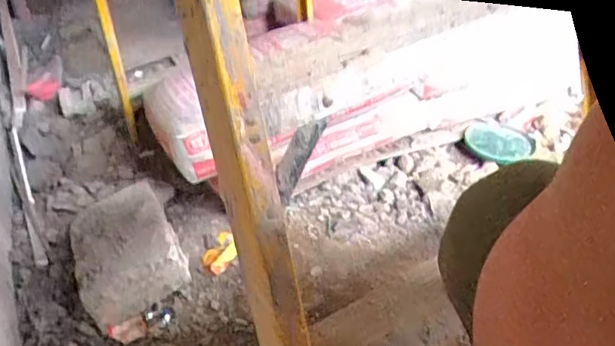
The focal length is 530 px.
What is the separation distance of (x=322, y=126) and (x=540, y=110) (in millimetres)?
1111

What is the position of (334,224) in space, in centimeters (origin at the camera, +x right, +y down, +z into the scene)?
(5.4, 10.4, 107.3)

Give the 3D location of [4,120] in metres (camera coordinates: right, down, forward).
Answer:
(-0.780, -0.135, 1.369)

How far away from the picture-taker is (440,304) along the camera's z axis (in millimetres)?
598

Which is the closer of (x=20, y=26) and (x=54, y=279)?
(x=54, y=279)

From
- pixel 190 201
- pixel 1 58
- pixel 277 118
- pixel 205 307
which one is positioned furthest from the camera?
pixel 1 58

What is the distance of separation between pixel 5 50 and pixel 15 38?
0.231ft

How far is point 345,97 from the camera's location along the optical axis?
0.458 meters

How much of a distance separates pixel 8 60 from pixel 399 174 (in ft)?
4.009

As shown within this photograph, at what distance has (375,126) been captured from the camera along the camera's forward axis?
120.8cm

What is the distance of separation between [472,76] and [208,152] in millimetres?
674

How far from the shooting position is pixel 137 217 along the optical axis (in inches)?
43.41

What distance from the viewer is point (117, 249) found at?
3.353 feet

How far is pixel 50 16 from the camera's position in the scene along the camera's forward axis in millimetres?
1699

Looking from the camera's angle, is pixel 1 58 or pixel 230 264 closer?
pixel 230 264

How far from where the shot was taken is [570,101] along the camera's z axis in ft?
4.736

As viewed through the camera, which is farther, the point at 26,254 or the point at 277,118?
the point at 26,254

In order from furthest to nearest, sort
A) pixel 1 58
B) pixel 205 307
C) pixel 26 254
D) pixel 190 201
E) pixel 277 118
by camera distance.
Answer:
1. pixel 1 58
2. pixel 190 201
3. pixel 26 254
4. pixel 205 307
5. pixel 277 118

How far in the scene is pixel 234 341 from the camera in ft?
3.066

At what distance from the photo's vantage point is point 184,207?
1.256m

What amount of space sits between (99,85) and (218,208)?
0.599 meters

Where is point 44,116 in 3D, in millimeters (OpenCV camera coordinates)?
(-734, -157, 1482)

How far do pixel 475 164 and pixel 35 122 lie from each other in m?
1.164
